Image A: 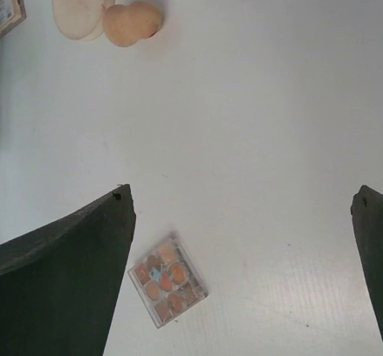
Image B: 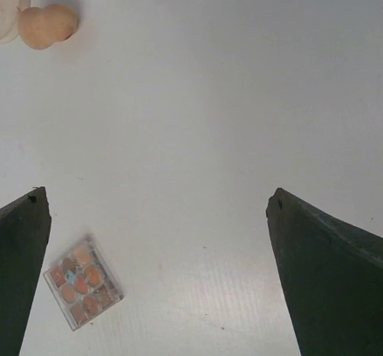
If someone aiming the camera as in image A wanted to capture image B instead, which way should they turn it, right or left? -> right
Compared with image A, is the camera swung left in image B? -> no
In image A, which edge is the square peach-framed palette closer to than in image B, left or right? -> right
